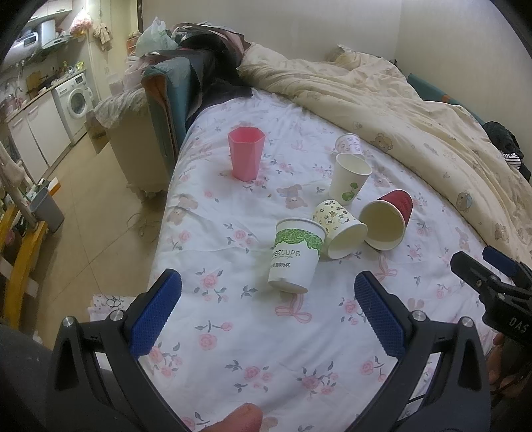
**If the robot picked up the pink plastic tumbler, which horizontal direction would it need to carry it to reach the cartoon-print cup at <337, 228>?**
right

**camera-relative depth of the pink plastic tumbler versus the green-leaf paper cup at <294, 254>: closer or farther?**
farther

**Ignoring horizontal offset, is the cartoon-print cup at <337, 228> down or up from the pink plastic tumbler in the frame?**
down

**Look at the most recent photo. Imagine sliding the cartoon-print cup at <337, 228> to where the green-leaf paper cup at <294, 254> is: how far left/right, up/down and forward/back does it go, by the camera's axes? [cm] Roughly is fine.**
left by 6 cm, then down by 3 cm, then back by 3 cm

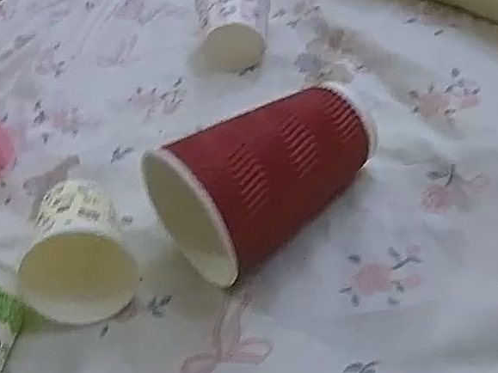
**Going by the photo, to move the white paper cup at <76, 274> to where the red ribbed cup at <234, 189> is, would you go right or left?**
right

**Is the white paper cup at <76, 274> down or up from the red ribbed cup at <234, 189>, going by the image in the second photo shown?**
down

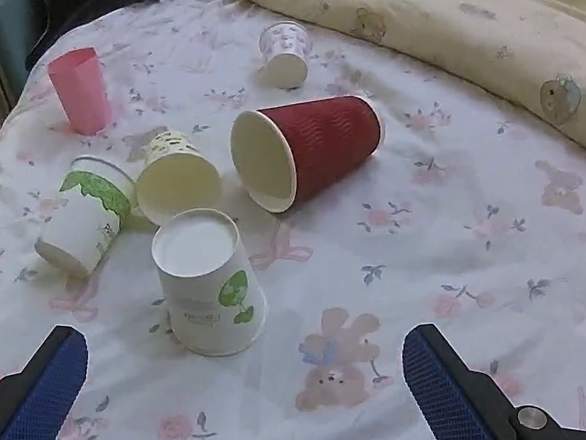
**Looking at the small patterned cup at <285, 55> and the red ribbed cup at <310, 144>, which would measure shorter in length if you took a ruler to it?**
the small patterned cup

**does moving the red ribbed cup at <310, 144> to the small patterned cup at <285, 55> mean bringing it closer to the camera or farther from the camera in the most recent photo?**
farther

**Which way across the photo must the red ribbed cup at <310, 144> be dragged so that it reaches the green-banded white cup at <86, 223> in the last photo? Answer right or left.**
left

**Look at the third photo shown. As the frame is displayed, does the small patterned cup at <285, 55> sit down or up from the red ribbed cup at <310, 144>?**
up

